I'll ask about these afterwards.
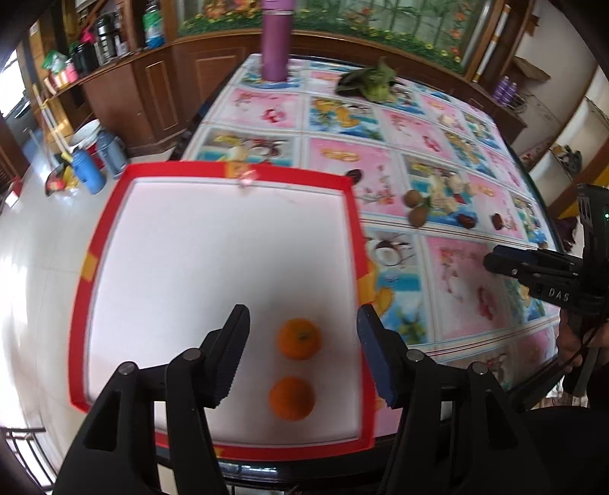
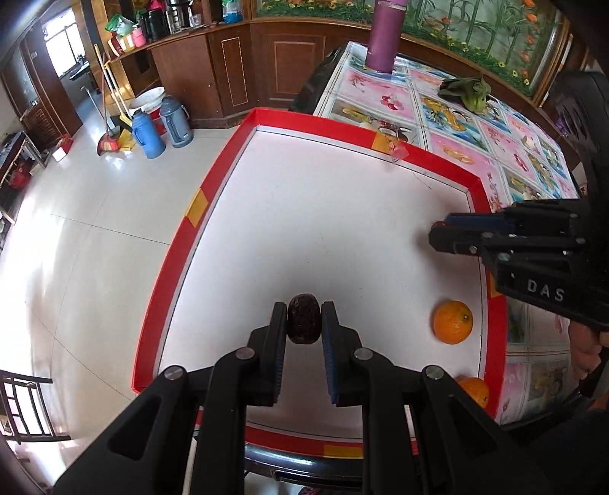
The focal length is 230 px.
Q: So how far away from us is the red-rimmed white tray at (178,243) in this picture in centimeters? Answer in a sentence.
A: It's 14.3 cm away.
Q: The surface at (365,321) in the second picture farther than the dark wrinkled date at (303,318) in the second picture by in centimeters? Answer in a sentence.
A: The surface at (365,321) in the second picture is farther by 4.1 cm.
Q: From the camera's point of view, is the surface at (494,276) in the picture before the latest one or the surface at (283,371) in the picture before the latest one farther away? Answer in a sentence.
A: The surface at (494,276) in the picture before the latest one is more distant.
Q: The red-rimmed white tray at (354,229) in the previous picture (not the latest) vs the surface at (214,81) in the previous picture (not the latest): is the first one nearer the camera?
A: yes
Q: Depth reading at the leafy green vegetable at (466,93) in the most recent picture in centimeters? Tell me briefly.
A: Maybe 30.3 cm.
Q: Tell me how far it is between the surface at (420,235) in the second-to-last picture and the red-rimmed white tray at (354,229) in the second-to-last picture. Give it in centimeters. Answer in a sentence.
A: I get 9.6 cm.
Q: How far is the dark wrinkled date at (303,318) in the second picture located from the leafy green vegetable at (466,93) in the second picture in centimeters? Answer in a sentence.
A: The distance is about 52.0 cm.
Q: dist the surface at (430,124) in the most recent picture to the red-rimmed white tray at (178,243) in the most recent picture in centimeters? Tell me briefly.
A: About 36.7 cm.
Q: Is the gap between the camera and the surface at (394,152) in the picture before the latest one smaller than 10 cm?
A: no
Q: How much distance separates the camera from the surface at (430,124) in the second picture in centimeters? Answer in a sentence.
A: It's 28.3 cm away.
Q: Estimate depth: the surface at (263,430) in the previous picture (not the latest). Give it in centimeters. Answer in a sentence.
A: It's about 14.4 cm away.
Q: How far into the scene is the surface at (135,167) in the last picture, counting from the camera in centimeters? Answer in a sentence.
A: The depth is 123.6 cm.
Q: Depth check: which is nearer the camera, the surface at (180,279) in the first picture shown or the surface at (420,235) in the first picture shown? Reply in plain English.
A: Looks like the surface at (180,279) in the first picture shown.
